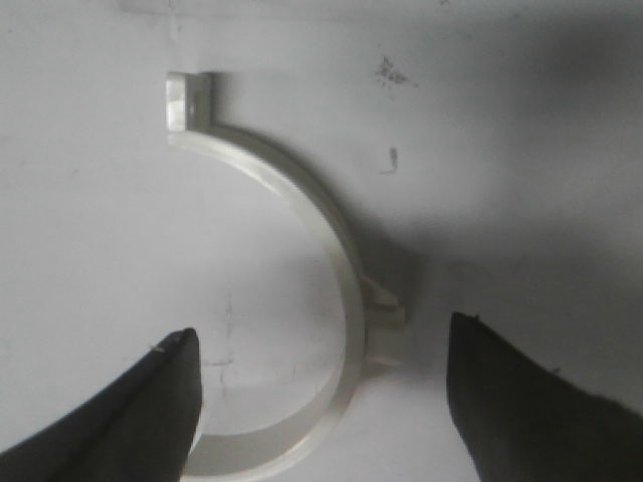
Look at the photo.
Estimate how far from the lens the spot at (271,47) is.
15.6 cm.
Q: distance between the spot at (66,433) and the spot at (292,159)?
10.7 cm.
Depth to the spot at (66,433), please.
7.4 cm.
